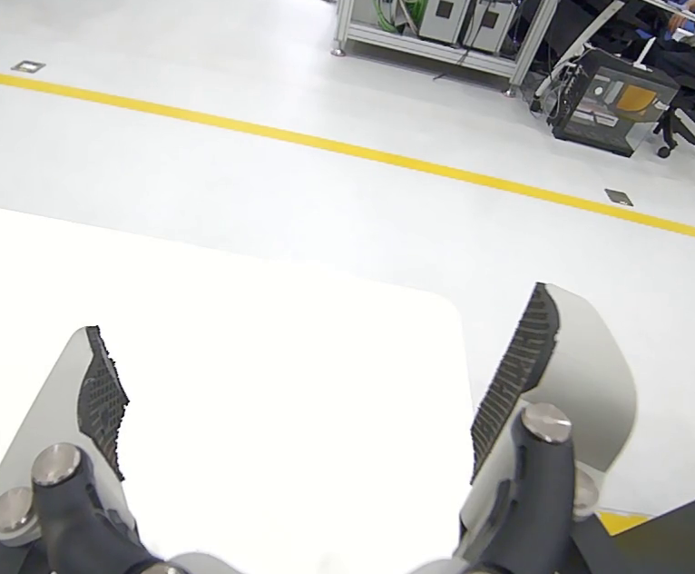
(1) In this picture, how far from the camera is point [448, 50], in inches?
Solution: I'd estimate 103.5 inches.
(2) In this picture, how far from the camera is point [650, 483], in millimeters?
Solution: The camera is 1096 millimeters from point [650, 483].
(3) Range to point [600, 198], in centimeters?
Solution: About 209.4 centimeters from the camera.
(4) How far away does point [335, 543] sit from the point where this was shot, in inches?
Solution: Point [335, 543] sits about 10.9 inches away.
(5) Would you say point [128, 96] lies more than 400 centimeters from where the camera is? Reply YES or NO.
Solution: NO
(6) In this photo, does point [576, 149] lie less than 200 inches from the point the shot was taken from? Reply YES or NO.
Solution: YES
